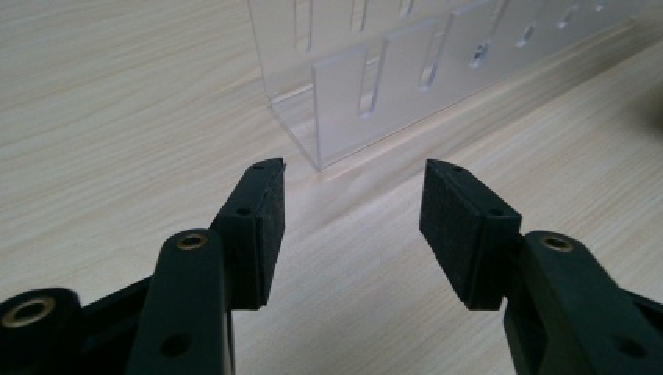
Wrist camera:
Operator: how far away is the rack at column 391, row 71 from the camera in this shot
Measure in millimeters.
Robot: Looks like 158 mm.
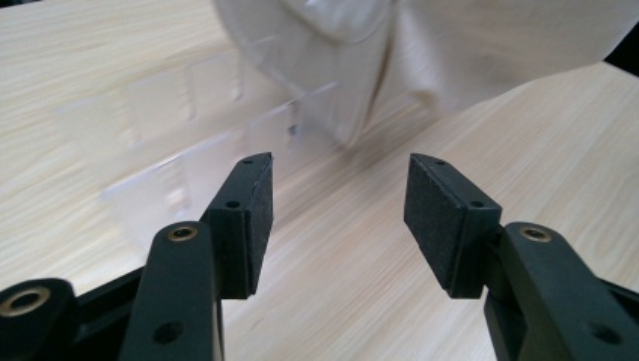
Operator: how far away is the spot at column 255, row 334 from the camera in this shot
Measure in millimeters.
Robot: Looks like 173 mm.
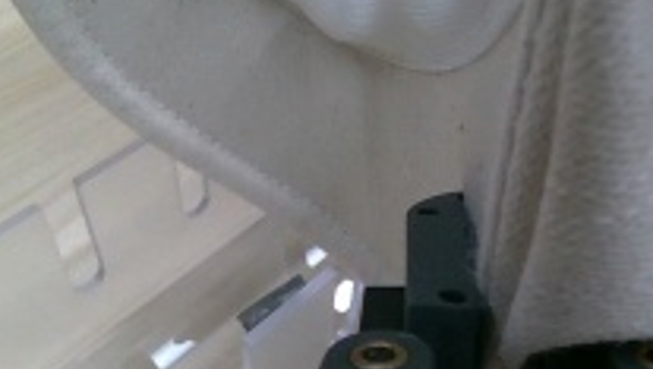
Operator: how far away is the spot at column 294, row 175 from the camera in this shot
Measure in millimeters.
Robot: Looks like 161 mm.
